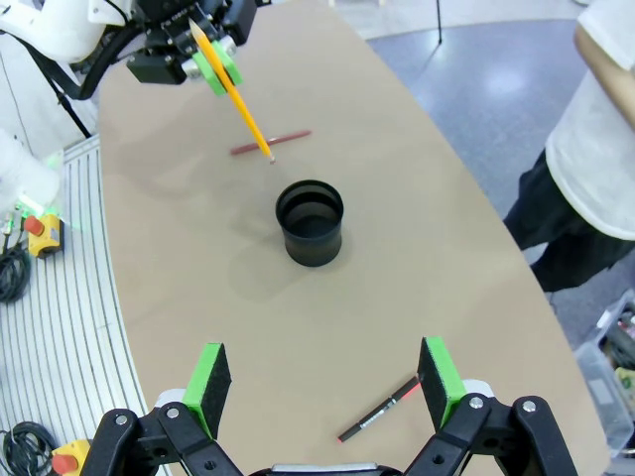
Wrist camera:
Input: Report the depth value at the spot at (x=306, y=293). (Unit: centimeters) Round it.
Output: 49 centimeters or so.
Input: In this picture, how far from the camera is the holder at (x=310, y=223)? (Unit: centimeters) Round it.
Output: About 50 centimeters.
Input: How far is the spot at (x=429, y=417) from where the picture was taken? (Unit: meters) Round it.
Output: Roughly 0.42 meters from the viewpoint.
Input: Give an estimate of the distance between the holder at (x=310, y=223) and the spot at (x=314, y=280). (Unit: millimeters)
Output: Straight line: 79 millimeters.
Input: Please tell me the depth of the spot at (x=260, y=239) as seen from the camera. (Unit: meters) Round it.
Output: Somewhere near 0.53 meters.
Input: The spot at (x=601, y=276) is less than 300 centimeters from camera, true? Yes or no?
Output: Yes.
